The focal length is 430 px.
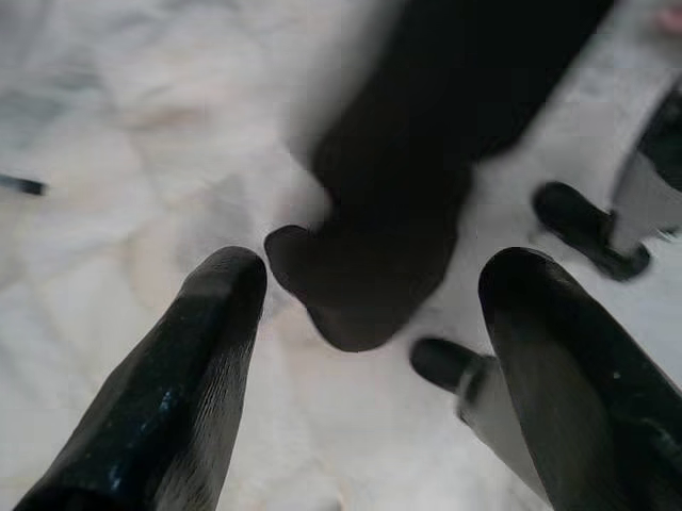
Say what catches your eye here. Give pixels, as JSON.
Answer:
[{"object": "shirt", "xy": [373, 289]}]

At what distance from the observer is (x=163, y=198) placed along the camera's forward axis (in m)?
0.761

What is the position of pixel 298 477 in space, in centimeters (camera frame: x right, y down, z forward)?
(-5.7, 32.0, 62.1)

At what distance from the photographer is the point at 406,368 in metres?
0.610

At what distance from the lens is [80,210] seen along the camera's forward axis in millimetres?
789

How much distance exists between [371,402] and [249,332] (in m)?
0.563

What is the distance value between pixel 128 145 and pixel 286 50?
0.332 meters

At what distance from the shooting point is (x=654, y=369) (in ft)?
0.244

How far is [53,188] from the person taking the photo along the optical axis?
2.620 feet

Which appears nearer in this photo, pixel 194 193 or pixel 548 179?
pixel 548 179

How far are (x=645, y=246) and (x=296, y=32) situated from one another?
64.1 cm

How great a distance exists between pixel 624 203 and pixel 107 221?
78.4 centimetres

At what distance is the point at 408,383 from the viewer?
608mm

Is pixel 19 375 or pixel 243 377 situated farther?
pixel 19 375

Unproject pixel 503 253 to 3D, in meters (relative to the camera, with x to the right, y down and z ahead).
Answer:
(0.038, 0.000, 0.099)

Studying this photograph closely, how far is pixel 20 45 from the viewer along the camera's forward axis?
82.6 cm

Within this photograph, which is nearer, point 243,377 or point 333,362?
point 243,377

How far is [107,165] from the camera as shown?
787mm
